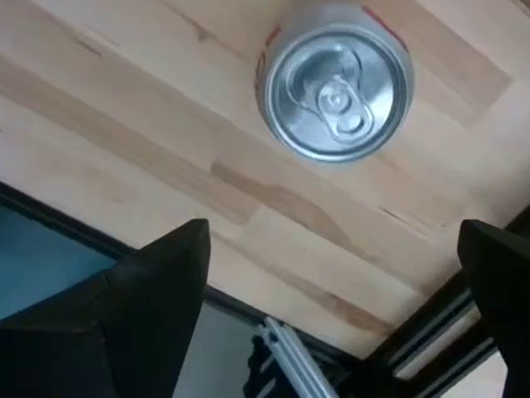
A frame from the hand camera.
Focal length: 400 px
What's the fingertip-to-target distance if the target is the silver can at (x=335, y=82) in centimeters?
6.5
